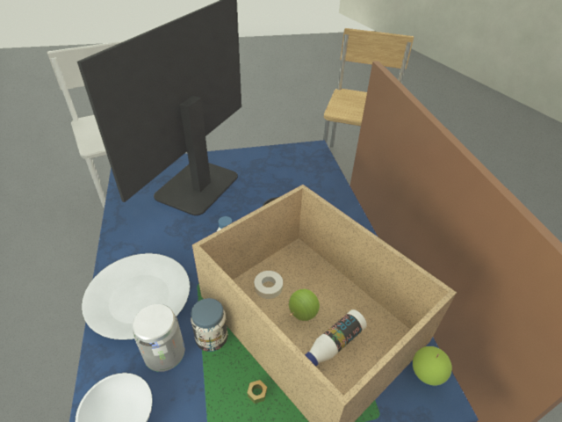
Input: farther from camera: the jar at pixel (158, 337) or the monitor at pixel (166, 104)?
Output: The monitor
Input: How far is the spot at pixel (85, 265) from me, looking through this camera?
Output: Around 2.084 m
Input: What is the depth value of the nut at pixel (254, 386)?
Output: Around 0.731 m
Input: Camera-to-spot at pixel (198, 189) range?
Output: Around 1.136 m
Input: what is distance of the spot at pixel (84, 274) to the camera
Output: Around 2.042 m
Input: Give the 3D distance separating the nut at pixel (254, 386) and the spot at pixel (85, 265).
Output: Around 1.673 m
